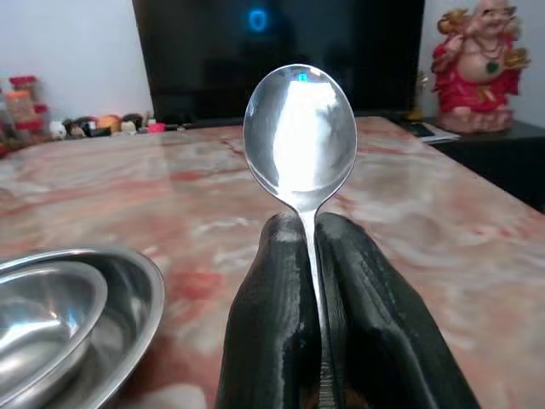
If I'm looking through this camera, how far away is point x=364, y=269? Close to 6.8 cm.
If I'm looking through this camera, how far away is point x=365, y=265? Close to 6.9 cm.
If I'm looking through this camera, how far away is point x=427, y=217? Close to 34.4 cm.
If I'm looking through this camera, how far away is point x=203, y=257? Close to 30.6 cm.
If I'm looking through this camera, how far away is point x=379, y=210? Close to 36.6 cm.
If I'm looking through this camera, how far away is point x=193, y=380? Close to 19.1 cm.
